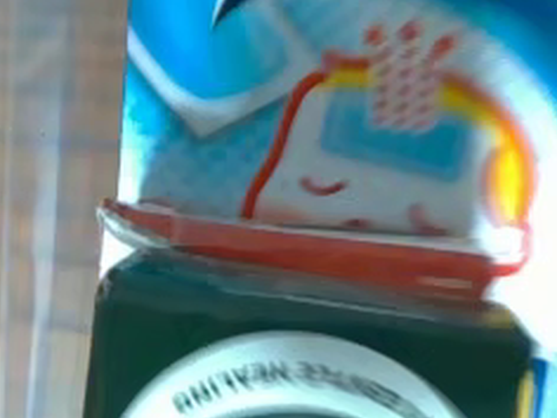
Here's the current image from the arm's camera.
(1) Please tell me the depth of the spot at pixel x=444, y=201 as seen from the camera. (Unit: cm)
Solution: roughly 16 centimetres
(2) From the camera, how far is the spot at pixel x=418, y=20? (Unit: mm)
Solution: roughly 152 millimetres
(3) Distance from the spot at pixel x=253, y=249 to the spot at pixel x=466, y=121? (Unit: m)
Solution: roughly 0.05 metres
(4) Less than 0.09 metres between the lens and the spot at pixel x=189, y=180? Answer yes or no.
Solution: no
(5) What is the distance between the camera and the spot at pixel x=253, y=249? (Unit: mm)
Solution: roughly 157 millimetres
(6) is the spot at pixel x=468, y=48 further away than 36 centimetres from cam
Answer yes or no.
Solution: no
